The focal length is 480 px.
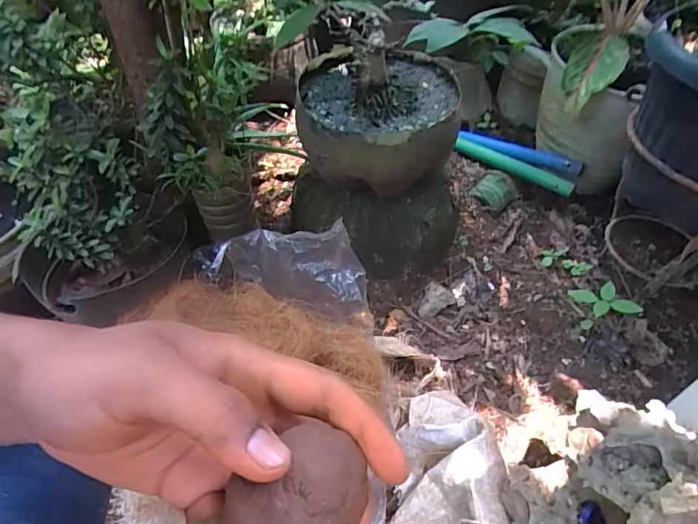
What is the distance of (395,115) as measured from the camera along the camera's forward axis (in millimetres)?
671

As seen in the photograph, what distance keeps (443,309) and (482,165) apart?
1.096ft

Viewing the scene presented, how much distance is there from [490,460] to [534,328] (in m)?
0.290

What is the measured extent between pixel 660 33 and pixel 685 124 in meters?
0.120

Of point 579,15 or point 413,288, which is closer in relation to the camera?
point 413,288

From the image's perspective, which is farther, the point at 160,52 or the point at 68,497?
the point at 160,52

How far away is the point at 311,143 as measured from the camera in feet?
2.244

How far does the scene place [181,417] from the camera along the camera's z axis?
6.21 inches

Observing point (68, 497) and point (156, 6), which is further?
point (156, 6)

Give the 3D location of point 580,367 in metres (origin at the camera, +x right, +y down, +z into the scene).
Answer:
(0.354, 0.161, 0.732)

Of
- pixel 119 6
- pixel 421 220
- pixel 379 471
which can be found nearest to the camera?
pixel 379 471

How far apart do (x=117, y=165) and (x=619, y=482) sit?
678mm

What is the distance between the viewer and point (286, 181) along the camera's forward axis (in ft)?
3.350

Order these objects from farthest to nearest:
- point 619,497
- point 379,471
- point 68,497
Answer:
point 619,497, point 68,497, point 379,471

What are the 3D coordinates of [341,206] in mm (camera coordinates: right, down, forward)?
(-12, -84, 727)

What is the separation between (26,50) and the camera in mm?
549

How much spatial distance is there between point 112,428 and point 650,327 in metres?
0.836

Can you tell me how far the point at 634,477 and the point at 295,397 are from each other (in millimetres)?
438

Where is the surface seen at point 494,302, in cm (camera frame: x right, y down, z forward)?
(25.0, 6.9, 82.4)

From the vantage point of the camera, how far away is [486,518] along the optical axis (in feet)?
1.667

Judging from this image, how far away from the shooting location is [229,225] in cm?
74.4

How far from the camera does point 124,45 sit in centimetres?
57.2

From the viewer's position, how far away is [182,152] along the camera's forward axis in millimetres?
595
